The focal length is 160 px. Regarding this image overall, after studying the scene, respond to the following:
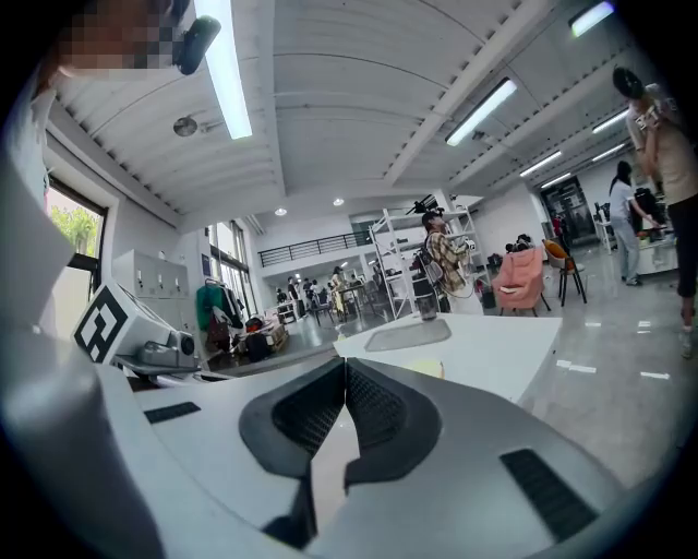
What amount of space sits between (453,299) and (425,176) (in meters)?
2.951

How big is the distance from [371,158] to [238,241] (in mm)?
4860

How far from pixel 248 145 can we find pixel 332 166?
4.161 ft

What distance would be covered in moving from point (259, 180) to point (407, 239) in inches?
94.75

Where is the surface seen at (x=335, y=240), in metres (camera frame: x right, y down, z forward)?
(-0.386, -1.062, 4.761)

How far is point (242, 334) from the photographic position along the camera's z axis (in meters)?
2.722

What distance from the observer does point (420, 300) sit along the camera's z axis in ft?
2.659

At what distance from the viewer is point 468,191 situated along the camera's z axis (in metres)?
3.648

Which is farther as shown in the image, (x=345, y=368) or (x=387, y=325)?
(x=387, y=325)

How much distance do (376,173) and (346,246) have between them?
2.386 metres

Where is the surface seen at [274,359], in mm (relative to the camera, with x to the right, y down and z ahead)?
(-1114, 1245, 2205)

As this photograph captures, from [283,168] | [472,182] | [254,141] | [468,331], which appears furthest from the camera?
[472,182]

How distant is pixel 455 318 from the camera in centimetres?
70.1

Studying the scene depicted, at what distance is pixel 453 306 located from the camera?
149.1cm

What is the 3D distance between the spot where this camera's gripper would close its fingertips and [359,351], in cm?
64.5

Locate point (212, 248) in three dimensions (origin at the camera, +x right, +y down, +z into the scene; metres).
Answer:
(-3.571, -0.748, 3.567)

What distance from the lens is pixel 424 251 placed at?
167.1 cm

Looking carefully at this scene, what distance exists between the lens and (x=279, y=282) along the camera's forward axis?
472.4cm

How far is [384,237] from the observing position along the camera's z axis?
2.966 m

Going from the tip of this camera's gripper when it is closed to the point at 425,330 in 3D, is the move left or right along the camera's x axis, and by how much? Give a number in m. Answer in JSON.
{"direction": "right", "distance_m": 0.355}

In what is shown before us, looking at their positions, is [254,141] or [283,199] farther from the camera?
[283,199]

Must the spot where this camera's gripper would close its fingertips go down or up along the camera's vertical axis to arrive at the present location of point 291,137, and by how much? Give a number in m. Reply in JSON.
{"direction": "up", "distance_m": 1.720}

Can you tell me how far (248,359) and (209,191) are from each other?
104.40 inches

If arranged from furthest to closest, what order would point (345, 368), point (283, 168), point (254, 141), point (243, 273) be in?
point (243, 273)
point (283, 168)
point (254, 141)
point (345, 368)

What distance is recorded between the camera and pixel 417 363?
1.349 ft

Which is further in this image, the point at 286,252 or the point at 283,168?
the point at 286,252

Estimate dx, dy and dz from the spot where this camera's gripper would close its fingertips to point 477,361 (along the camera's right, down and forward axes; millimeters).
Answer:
(351, 174, 240)
